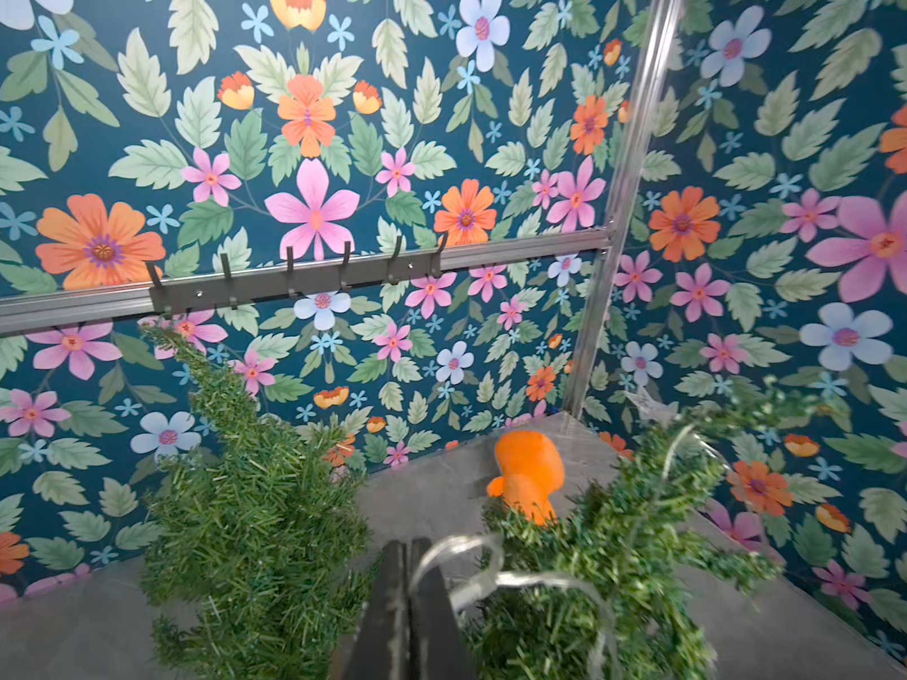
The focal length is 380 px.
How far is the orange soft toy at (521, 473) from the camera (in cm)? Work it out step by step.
Physical size: about 11.1 cm
Endpoints: (499, 467), (562, 485)
Apparent size = sqrt((562 - 499)^2 + (485 - 467)^2) = 66 px
Depth = focal length * physical size / apparent size = 380 * 11.1 / 66 = 63.9 cm
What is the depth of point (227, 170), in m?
0.465
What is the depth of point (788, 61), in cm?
51.1
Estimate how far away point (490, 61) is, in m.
0.542
